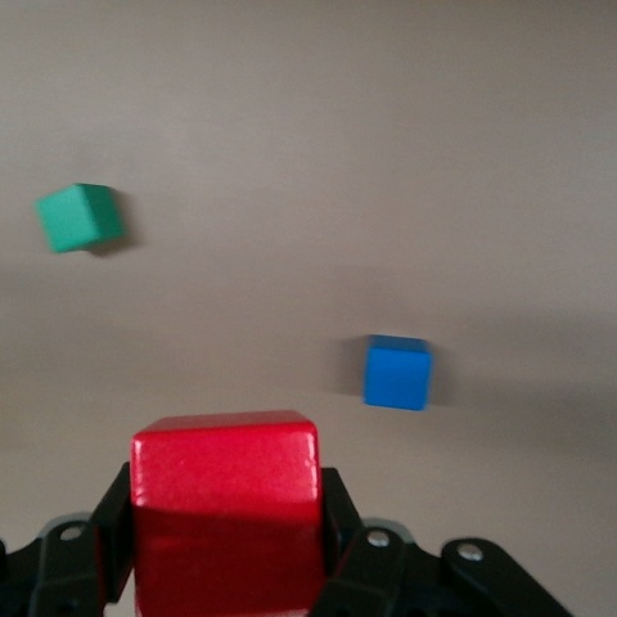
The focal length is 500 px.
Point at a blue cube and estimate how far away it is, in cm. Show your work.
Location: (396, 373)
Endpoints: (394, 407), (401, 338)
Size in the image = √((401 − 394)² + (407 − 338)²) = 69 px
Real size ≈ 5.8 cm
Distance from the camera = focal length × real size / size in the image = 500 × 5.8 / 69 = 42.0 cm
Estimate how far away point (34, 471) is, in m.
0.56
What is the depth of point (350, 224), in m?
0.43
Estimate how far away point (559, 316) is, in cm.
41.0
